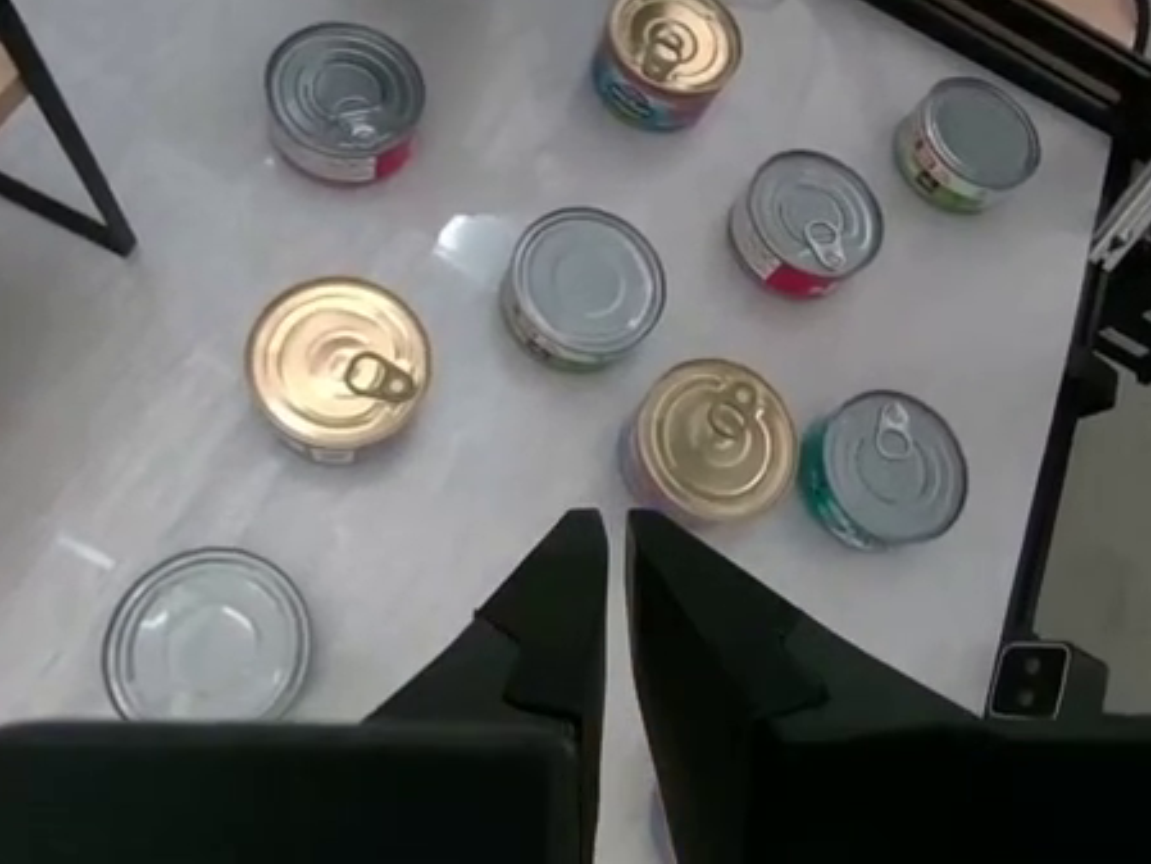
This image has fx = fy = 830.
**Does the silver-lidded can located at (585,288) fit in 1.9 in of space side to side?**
no

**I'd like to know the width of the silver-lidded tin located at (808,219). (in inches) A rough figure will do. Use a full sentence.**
The silver-lidded tin located at (808,219) has a width of 3 in.

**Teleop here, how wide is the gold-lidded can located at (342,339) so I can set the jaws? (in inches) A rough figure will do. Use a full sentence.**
The width of the gold-lidded can located at (342,339) is 3 in.

